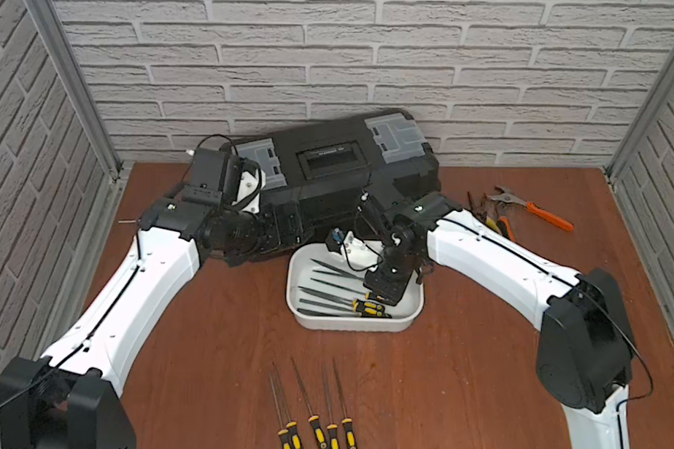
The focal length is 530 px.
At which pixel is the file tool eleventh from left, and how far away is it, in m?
(365, 311), 0.970 m
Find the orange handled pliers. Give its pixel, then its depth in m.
(502, 197), 1.166 m
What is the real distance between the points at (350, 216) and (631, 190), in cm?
69.6
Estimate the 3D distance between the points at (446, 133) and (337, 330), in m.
0.522
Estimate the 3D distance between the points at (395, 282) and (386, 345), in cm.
18.7
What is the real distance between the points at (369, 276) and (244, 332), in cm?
28.7
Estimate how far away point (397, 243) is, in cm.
68.3
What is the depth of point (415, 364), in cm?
94.0
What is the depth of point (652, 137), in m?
1.149
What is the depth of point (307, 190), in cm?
96.2
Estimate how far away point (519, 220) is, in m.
1.137
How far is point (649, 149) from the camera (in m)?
1.154
